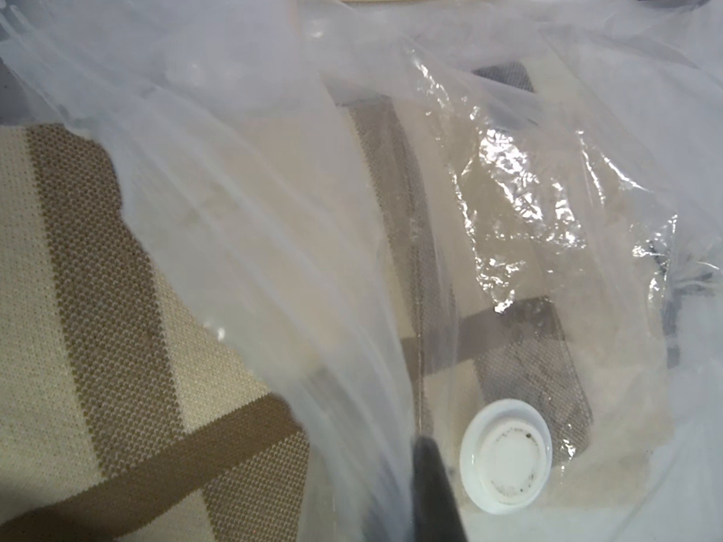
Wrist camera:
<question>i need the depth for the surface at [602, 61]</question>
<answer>It's roughly 34.7 centimeters from the lens.</answer>
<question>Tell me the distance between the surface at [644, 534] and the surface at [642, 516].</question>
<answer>The distance is about 1.1 centimeters.</answer>
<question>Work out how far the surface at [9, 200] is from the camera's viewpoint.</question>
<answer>It's roughly 15.7 centimeters from the lens.</answer>
